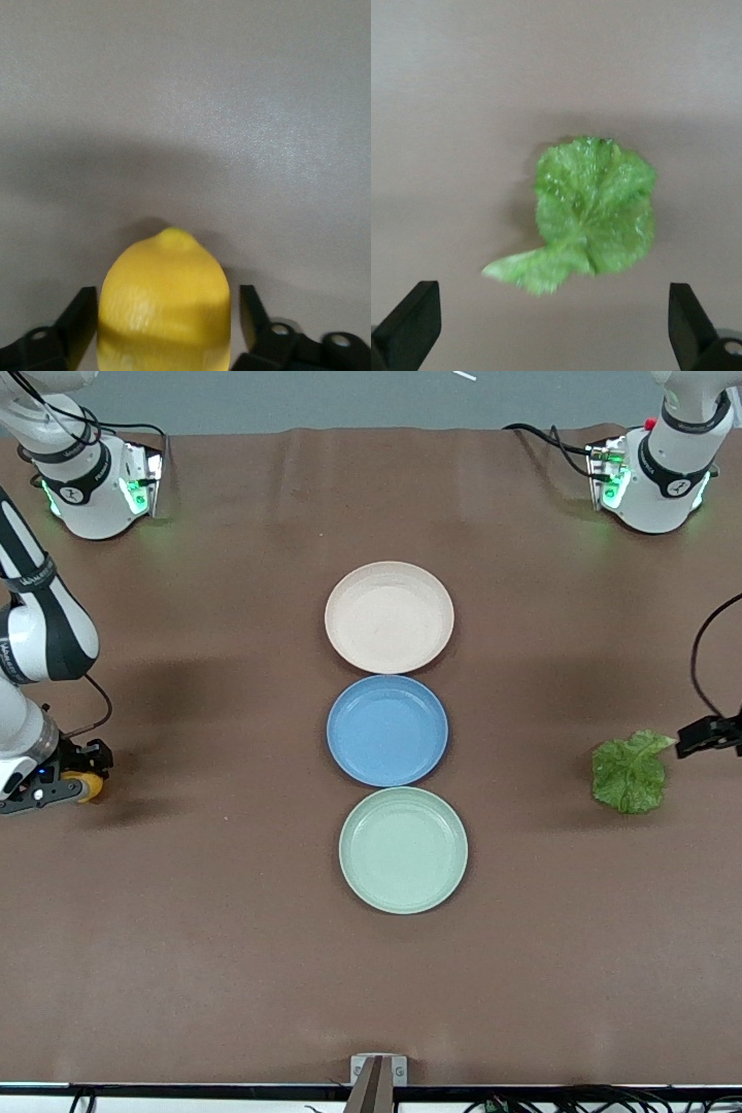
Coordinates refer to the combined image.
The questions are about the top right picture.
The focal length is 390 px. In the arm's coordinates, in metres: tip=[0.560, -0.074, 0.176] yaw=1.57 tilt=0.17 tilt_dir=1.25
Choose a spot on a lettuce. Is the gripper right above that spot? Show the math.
Lettuce: pixel (595, 214)
Going straight down, the gripper lands at: (533, 201)
Gap right in the picture ≈ 0.054 m
Gap up in the picture ≈ -0.013 m
Picture right, in the arm's axes = (cos(yaw), sin(yaw)) = (cos(1.57), sin(1.57)) = (0.001, 1.000)
Picture up, in the arm's axes = (-sin(yaw), cos(yaw)) = (-1.000, 0.001)
Move = gap right × picture right + gap up × picture up = 0.054 × (0.001, 1.000) + (-0.013) × (-1.000, 0.001) = (0.013, 0.054) m
Target = tip + move = (0.560, -0.074) + (0.013, 0.054) = (0.573, -0.020) m
Length of the move = √(0.013² + 0.054²) = 0.056 m
Lined up (within 0.02 m)? 0.056 ≥ 0.02, so no
